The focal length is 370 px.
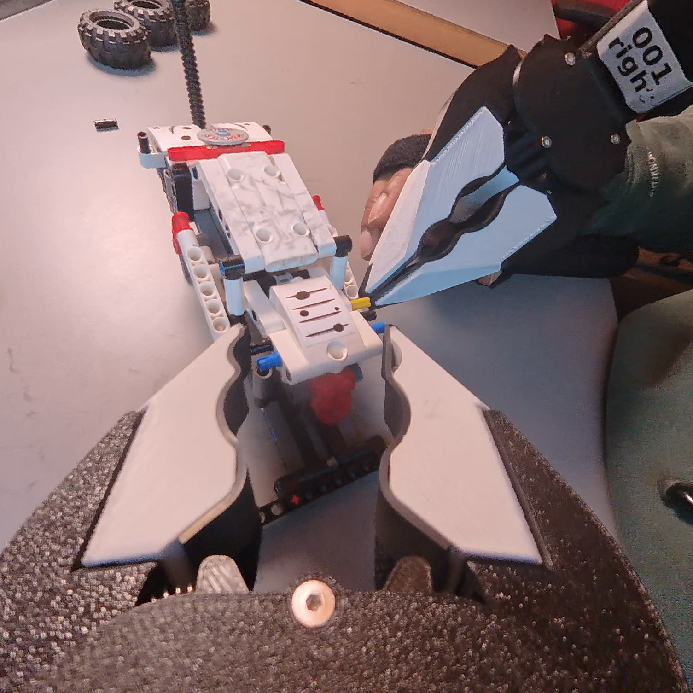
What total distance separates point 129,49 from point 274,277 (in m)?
0.322

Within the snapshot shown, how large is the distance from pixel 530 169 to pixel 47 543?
23.1 centimetres

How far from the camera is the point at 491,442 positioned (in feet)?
0.281

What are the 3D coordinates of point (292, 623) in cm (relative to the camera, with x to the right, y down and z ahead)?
(-0.8, 3.8, 4.7)

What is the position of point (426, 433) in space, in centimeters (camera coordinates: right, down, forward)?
(1.8, 2.1, 8.7)

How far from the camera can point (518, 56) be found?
18.8 centimetres

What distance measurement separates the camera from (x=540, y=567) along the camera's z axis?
0.061 metres

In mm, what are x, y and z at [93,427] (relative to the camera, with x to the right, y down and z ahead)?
(-120, 39, 165)

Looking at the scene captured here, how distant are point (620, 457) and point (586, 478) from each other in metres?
0.028

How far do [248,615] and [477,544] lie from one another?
3.9 centimetres

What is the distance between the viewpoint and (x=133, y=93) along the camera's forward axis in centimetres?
31.9

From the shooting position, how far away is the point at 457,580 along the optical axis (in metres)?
0.063

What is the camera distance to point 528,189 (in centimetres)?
18.7

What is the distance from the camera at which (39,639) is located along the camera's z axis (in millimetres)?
46

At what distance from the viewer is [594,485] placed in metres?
0.219

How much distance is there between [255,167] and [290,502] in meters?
0.145

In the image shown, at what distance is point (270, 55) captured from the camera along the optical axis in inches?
16.46

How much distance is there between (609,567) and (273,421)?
150 mm
